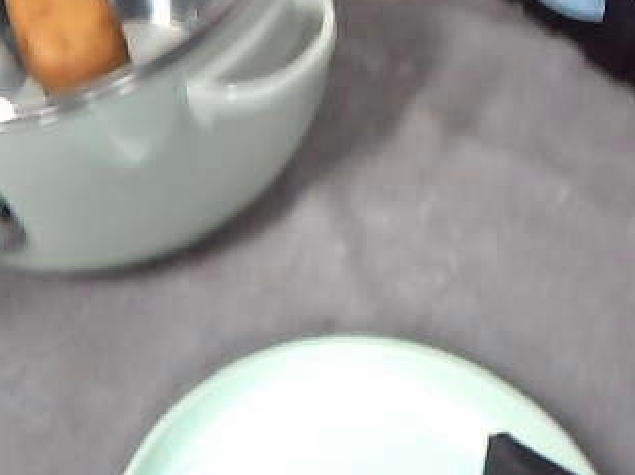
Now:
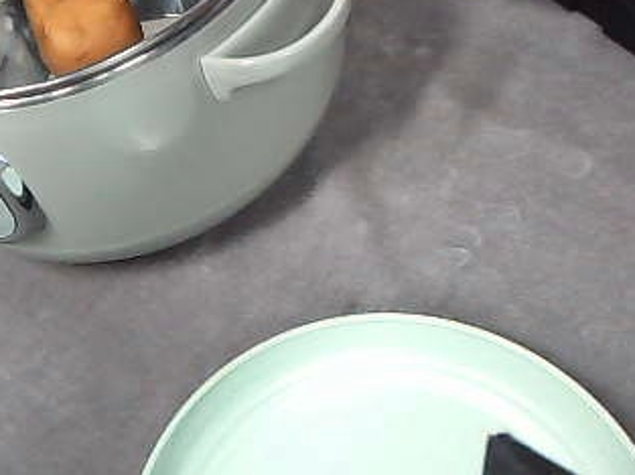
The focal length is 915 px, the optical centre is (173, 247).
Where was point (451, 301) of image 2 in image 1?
[426, 325]
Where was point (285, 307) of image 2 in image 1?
[262, 324]
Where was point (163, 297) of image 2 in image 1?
[141, 309]
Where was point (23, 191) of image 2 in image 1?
[2, 206]
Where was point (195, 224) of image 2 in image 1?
[176, 239]
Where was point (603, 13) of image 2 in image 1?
[586, 39]
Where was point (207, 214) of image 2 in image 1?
[188, 230]
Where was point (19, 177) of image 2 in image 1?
out of view
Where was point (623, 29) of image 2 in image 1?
[606, 55]
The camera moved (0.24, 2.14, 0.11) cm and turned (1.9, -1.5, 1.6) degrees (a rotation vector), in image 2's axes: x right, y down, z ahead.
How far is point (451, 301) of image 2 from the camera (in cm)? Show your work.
Match in image 1: (426, 325)
Lens distortion: small
With the camera's turn undone = (426, 325) rotated by (-1.9, 1.5, -1.6) degrees = (455, 349)
Shift in y = 349 - 301 = 48 px
Pixels from centre = 349 - 247 = 102 px
Depth = (focal length · move down - pixels from centre · move ahead) / shift = (915 · 2.14 - 102 · 0.11) / 48 = (1958.1 - 11.22) / 48 = 1946.88 / 48 = 40.6 cm
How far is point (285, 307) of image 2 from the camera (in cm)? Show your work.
Match in image 1: (262, 324)
Lens distortion: small
With the camera's turn undone = (262, 324) rotated by (-1.9, 1.5, -1.6) degrees = (289, 352)
Shift in y = 352 - 307 = 45 px
Pixels from centre = 352 - 247 = 105 px
Depth = (focal length · move down - pixels from centre · move ahead) / shift = (915 · 2.14 - 105 · 0.11) / 45 = (1958.1 - 11.55) / 45 = 1946.55 / 45 = 43.3 cm
